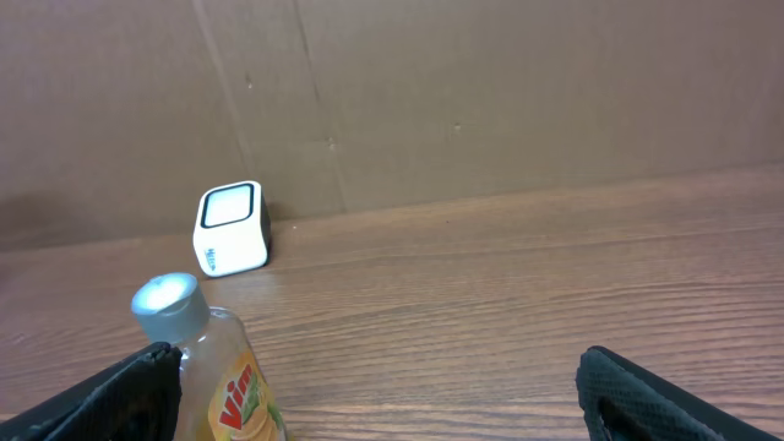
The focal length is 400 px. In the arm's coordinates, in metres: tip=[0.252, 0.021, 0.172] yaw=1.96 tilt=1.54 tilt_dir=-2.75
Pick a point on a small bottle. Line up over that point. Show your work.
Small bottle: pixel (229, 410)
Where the gripper would land: below the picture
Offset right in the picture: about -0.103 m
Offset up in the picture: about 0.074 m
Picture right, in the arm's axes = (cos(yaw), sin(yaw)) = (cos(1.96), sin(1.96)) = (-0.379, 0.925)
Picture up, in the arm's axes = (-sin(yaw), cos(yaw)) = (-0.925, -0.379)
Move = offset right * picture right + offset up * picture up = -0.103 * (-0.379, 0.925) + 0.074 * (-0.925, -0.379) = (-0.029, -0.123) m
New position = tip + move = (0.252, 0.021) + (-0.029, -0.123) = (0.223, -0.102) m
Length of the move = sqrt((-0.029)^2 + (-0.123)^2) = 0.126 m
Lined up before moving (within 0.02 m)? 0.126 >= 0.02, so no
